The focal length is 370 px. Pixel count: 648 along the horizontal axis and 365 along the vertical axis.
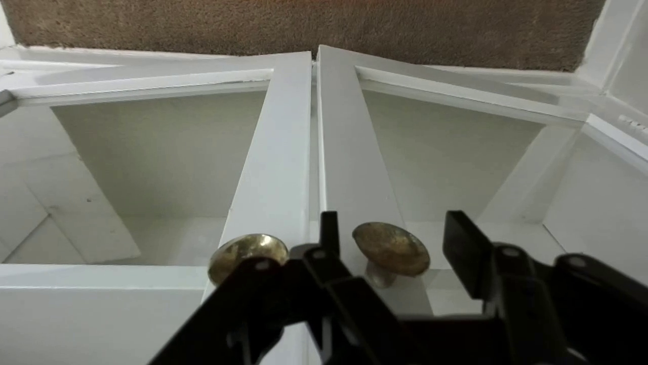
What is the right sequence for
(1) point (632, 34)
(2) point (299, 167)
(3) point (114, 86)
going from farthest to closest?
(1) point (632, 34) → (3) point (114, 86) → (2) point (299, 167)

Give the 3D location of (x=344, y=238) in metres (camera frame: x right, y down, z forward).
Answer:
(0.011, 0.030, 0.212)

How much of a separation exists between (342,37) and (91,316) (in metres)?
0.568

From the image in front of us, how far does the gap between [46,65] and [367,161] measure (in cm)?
62.1

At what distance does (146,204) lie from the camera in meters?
0.803

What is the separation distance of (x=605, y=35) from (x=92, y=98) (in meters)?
0.864

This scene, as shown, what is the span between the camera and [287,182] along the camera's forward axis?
0.899 ft

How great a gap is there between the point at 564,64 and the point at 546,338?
2.636 feet

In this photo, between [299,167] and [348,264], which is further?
[299,167]

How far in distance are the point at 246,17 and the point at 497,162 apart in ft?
1.760

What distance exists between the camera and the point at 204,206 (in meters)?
0.781

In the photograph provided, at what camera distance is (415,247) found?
0.625 ft

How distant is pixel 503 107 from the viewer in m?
0.615

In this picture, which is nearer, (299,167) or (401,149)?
(299,167)

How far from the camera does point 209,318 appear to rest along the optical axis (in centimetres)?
9.3

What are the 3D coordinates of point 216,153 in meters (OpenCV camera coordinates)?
(-0.204, -0.057, 0.690)

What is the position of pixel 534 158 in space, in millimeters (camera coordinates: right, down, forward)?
(401, -50, 712)

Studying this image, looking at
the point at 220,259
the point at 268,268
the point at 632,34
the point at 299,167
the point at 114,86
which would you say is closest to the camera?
the point at 268,268

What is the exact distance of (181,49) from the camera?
0.674 meters

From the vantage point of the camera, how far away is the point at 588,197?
2.192 feet

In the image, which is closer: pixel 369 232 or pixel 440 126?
pixel 369 232

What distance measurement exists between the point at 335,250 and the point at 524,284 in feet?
0.190

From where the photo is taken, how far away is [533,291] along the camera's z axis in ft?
0.314
